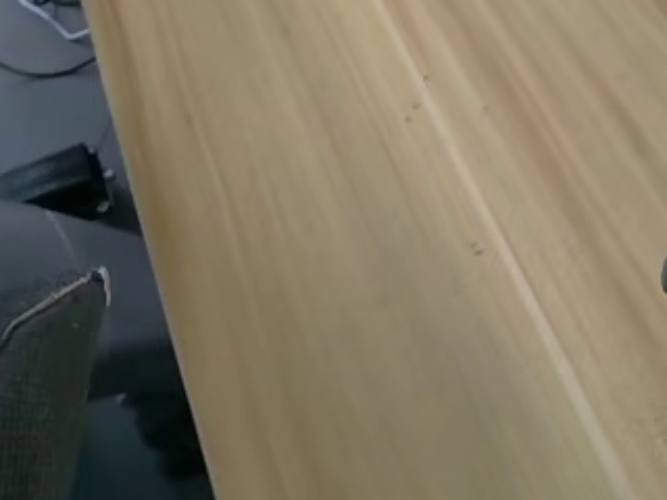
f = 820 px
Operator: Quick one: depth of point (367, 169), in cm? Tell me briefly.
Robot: Looking through the camera, point (367, 169) is about 25.8 centimeters away.
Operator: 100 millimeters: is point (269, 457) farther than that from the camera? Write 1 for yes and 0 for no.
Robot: 1
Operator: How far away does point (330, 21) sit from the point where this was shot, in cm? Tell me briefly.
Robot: The range from the camera to point (330, 21) is 28.3 centimeters.
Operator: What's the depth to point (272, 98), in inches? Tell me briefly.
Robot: From the viewpoint of this photo, point (272, 98) is 10.7 inches away.
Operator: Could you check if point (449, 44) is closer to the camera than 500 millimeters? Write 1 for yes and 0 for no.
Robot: 1
